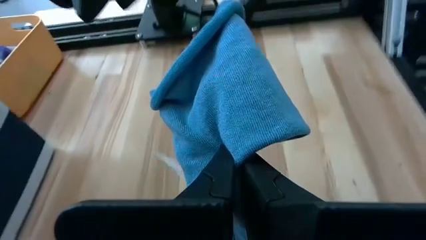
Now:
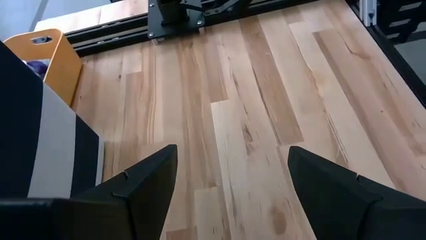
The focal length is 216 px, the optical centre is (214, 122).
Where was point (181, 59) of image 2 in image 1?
[167, 66]
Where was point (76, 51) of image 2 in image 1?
[59, 44]
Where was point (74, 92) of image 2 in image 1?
[44, 86]
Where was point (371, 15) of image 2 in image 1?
[396, 42]
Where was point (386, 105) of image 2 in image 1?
[407, 156]
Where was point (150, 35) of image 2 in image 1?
[137, 36]
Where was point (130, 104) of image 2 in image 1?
[98, 108]
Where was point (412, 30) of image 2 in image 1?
out of view
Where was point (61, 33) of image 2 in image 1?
[39, 20]
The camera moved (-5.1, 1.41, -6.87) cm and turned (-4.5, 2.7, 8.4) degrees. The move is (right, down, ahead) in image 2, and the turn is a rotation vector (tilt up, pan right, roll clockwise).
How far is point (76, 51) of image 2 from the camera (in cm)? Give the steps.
Match in image 1: (59, 44)
Lens distortion: small
Without the rotation = (59, 44) rotated by (4.5, -2.7, -8.4) degrees = (26, 47)
Shift in x = 26 - 76 = -50 px
Pixels from centre = 26 - 214 = -188 px
Depth = (focal length * move right - pixels from centre * move ahead) / shift = (216 * (-5.1) - (-188) * (-6.87)) / (-50) = (-1101.6 - 1291.56) / (-50) = -2393.16 / (-50) = 47.9 cm
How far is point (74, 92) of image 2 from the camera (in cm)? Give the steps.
Match in image 1: (44, 86)
Lens distortion: small
Without the rotation = (44, 86) rotated by (4.5, -2.7, -8.4) degrees = (20, 94)
Shift in x = 20 - 74 = -54 px
Pixels from centre = 20 - 214 = -194 px
Depth = (focal length * move right - pixels from centre * move ahead) / shift = (216 * (-5.1) - (-194) * (-6.87)) / (-54) = (-1101.6 - 1332.78) / (-54) = -2434.38 / (-54) = 45.1 cm
